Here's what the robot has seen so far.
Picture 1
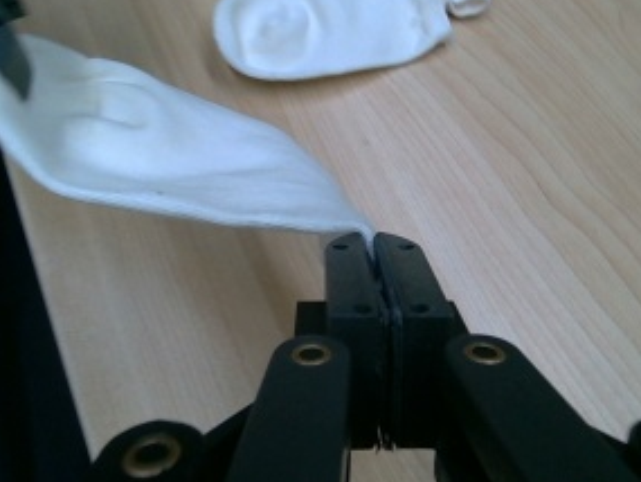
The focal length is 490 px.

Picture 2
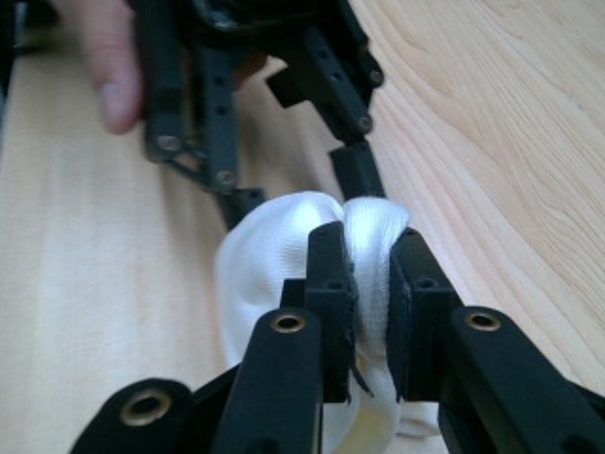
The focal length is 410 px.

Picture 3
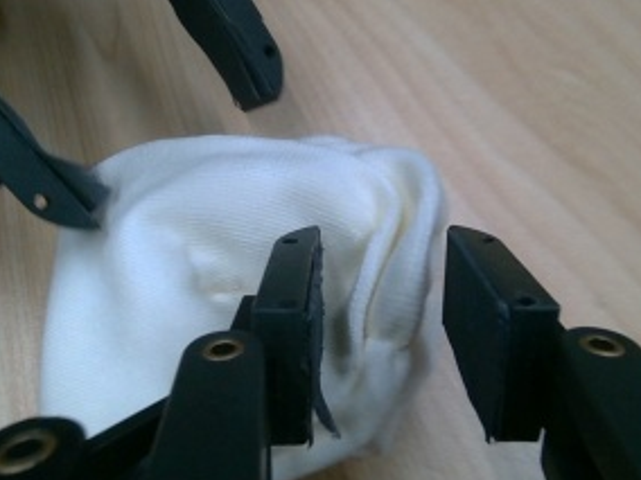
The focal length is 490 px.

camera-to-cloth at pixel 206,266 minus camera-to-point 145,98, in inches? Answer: About -2.7 in.
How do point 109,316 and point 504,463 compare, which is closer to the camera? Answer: Point 109,316.
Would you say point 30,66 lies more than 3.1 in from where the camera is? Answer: Yes.
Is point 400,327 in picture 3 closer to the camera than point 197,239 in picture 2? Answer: Yes.
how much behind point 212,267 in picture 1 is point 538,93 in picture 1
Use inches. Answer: About 2.2 in.
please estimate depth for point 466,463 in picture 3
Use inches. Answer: About 4.5 in.
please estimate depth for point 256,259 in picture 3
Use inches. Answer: About 3.6 in.
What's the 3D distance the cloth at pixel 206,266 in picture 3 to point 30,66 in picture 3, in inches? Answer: About 4.6 in.
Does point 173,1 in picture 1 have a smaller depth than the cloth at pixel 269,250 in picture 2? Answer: No.
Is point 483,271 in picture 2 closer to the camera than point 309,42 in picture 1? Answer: Yes.
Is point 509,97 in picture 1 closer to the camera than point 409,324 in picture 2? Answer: No.
